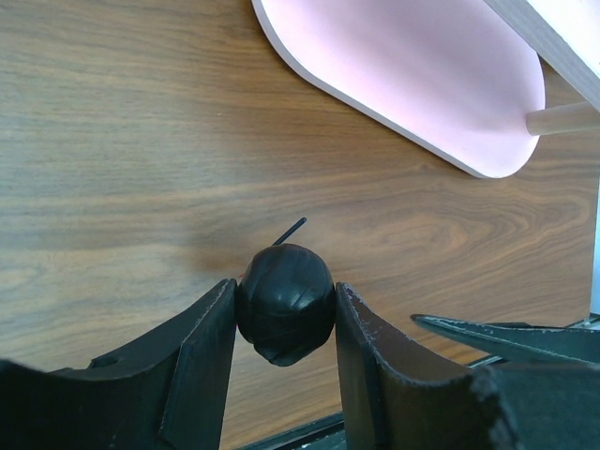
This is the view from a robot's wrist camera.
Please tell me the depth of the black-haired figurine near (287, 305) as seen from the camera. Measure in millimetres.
Relative to the camera, the black-haired figurine near (287, 305) sits at a depth of 126mm.
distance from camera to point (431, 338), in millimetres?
Point (431, 338) is at a depth of 437mm.
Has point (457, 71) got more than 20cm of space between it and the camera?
Yes.
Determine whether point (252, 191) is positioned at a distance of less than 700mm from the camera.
Yes.
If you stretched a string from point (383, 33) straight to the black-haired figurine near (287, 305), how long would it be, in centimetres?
The direct distance between point (383, 33) and the black-haired figurine near (287, 305) works out to 29.6cm.
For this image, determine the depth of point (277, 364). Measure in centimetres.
From the lens, point (277, 364) is about 13.2cm away.
